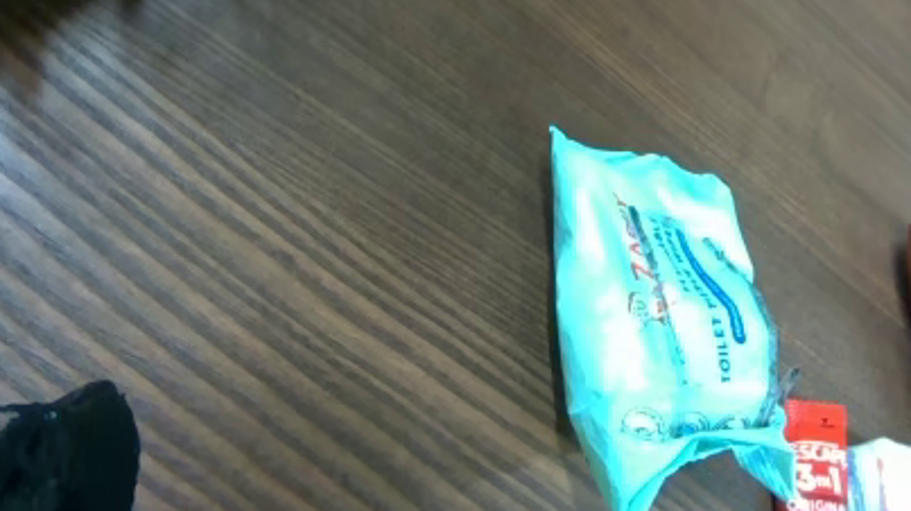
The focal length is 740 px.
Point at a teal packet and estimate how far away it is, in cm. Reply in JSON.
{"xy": [667, 331], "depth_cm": 20.8}
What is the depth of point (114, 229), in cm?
17.8
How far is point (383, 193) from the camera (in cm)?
22.1
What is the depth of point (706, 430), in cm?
20.1
